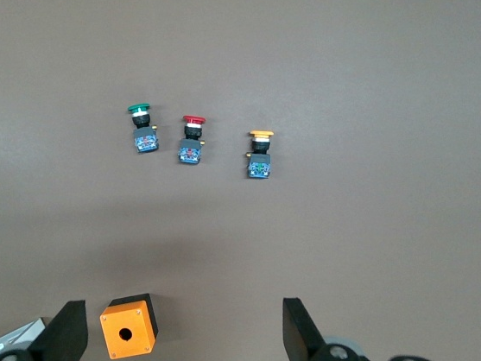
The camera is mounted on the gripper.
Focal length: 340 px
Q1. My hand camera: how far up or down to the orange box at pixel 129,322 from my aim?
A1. Around 21.2 cm down, I think.

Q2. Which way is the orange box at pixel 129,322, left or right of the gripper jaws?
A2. Hmm, left.

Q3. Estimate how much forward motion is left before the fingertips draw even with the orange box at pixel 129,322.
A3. Still 36.2 cm.

